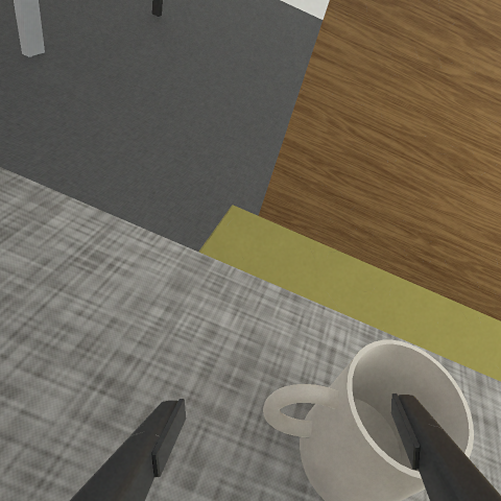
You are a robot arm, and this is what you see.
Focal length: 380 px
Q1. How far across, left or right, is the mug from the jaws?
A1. Probably 2.7 cm to the right.

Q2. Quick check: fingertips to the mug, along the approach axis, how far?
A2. Around 7.1 cm forward.

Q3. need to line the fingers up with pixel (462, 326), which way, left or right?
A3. Right for pixel (462, 326).

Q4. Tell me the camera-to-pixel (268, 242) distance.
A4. Roughly 39.0 cm from the viewpoint.

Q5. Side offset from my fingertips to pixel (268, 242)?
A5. Close to 2.7 cm to the left.

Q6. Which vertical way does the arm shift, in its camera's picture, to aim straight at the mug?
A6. It's down.

